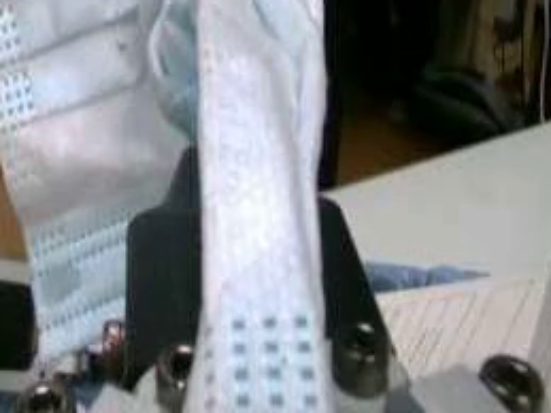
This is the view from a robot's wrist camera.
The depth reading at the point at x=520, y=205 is 570 mm.
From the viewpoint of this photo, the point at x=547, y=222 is 556 mm away.
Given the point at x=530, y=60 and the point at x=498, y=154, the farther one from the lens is the point at x=530, y=60.
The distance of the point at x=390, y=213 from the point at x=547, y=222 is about 114 mm.
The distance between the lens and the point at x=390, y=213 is 546 mm.
